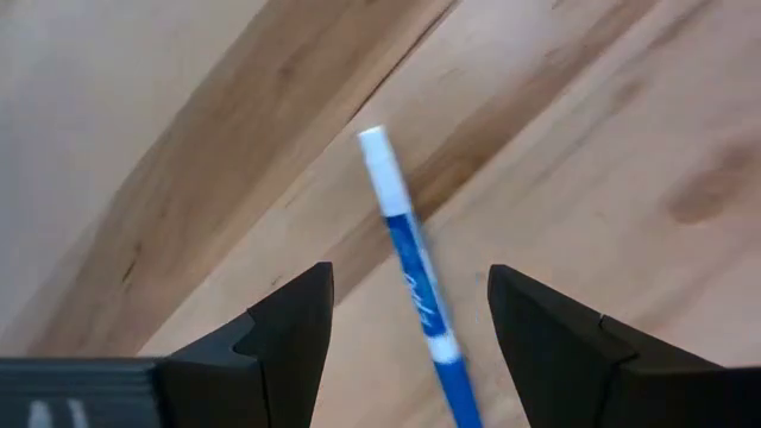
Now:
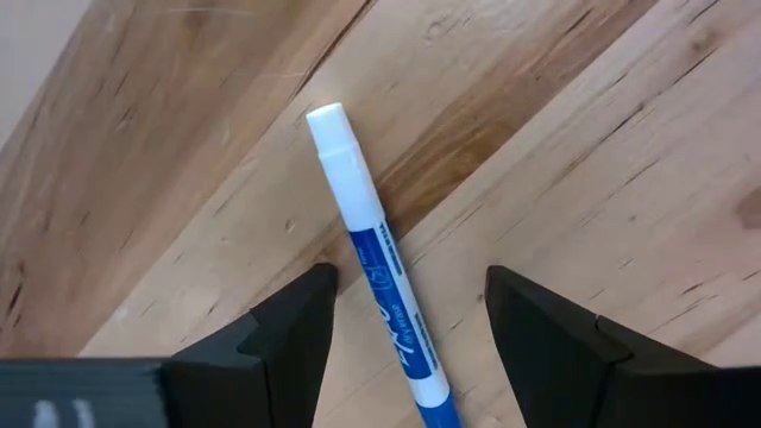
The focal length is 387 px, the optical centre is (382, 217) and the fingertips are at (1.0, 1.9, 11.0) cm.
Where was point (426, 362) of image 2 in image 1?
[443, 323]
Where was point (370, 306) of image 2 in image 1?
[400, 273]
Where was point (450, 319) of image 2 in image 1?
[459, 287]
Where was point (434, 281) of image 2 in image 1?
[449, 256]
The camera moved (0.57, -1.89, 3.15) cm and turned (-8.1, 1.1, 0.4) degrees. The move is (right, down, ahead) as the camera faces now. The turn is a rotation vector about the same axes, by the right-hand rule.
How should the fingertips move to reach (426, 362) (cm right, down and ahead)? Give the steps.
Same point in image 1: (443, 323)
Lens distortion: small
With the camera's turn undone = (443, 323) rotated by (8.1, -1.1, -0.4) degrees = (434, 265)
Shift in y = 265 - 362 = -97 px
Pixels from centre = 265 - 217 = 48 px
Depth = (focal length * move down - pixels from centre * move ahead) / shift = (387 * (-1.89) - 48 * 3.15) / (-97) = (-731.43 - 151.2) / (-97) = -882.63 / (-97) = 9.1 cm
Right of the camera = (x - centre x) * depth / focal length = (426 - 382) * 9.1 / 387 = 1.0 cm
Down from the camera = (y - centre y) * depth / focal length = (362 - 217) * 9.1 / 387 = 3.4 cm
From the fingertips = (right, down, depth) - fingertips = (1.0, 3.4, 9.1) - (1.0, 1.9, 11.0) = (0.0, 1.5, -1.9) cm
Between the fingers? yes
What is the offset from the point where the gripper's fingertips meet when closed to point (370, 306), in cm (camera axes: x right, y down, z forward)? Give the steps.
Same point in image 1: (400, 273)
Lens distortion: small
With the camera's turn undone = (400, 273) rotated by (8.1, -1.1, -0.4) degrees = (393, 218)
Shift in y = 218 - 306 = -88 px
Pixels from centre = 218 - 217 = 1 px
Depth = (focal length * move down - pixels from centre * move ahead) / shift = (387 * (-1.89) - 1 * 3.15) / (-88) = (-731.43 - 3.15) / (-88) = -734.58 / (-88) = 8.3 cm
Right of the camera = (x - centre x) * depth / focal length = (370 - 382) * 8.3 / 387 = -0.3 cm
Down from the camera = (y - centre y) * depth / focal length = (306 - 217) * 8.3 / 387 = 1.9 cm
From the fingertips = (right, down, depth) - fingertips = (-0.3, 1.9, 8.3) - (1.0, 1.9, 11.0) = (-1.3, 0.0, -2.7) cm
Between the fingers? yes
